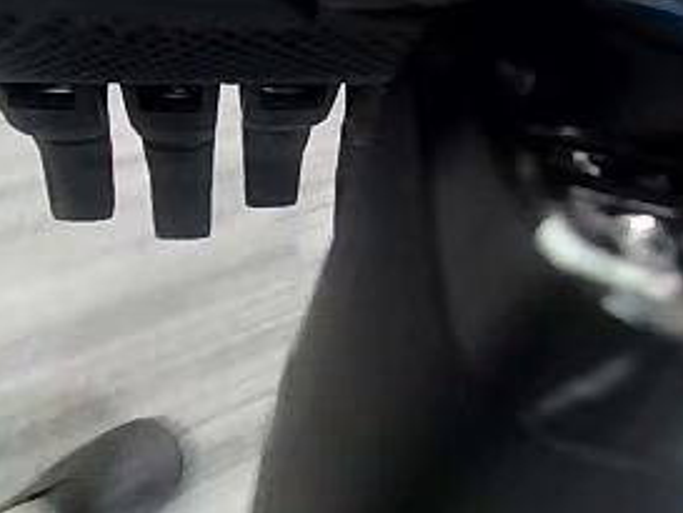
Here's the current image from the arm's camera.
Input: Which is further into the scene, pixel (131, 279) or pixel (336, 389)?
Output: Pixel (131, 279)
Input: hey which is further back, pixel (231, 461) or pixel (586, 501)
Output: Pixel (231, 461)
Input: Pixel (26, 374) further away than pixel (486, 281)? True or false?
Output: True
Input: Could you estimate how far pixel (606, 334) is from the camera?
Output: Approx. 2.2 inches
Input: How far apart, point to point, are pixel (26, 374) and pixel (336, 389)?
Output: Approx. 21.0 inches
Input: How far is pixel (486, 281) away from pixel (131, 279)?
Output: Approx. 22.2 inches
